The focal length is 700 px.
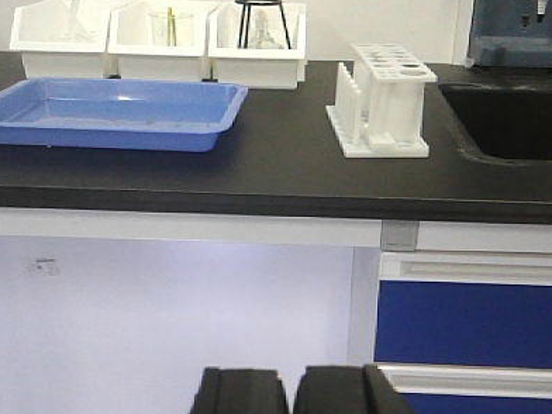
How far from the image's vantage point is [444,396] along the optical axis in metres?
0.816

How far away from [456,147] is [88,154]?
17.61 inches

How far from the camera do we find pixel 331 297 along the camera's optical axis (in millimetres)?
1181

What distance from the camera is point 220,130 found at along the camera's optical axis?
81.8 cm

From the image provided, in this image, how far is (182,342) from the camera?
1.232 m

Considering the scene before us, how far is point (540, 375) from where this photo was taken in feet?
2.630

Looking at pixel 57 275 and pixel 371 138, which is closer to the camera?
pixel 371 138

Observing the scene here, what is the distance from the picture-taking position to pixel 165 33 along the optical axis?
1.233 meters

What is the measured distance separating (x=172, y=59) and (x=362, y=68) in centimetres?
36.6

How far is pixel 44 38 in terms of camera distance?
1.235 metres

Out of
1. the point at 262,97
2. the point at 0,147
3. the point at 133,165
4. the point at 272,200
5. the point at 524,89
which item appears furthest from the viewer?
the point at 524,89

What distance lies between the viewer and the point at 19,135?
0.836 m

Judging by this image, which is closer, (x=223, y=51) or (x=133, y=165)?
(x=133, y=165)

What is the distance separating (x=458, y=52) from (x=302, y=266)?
55.9 centimetres

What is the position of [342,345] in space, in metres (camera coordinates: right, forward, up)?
(0.118, 1.215, -0.245)

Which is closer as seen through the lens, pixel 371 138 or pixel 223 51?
pixel 371 138

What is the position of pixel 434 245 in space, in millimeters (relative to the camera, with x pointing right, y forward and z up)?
(170, 745, -42)

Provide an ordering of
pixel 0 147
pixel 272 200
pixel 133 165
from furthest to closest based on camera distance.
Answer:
pixel 0 147
pixel 133 165
pixel 272 200

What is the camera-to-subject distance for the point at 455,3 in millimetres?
1356

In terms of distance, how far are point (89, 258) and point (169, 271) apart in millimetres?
136

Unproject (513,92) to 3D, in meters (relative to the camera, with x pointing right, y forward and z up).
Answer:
(0.402, 1.185, 0.194)

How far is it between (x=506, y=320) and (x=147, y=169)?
1.432ft

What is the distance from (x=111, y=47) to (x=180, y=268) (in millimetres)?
376
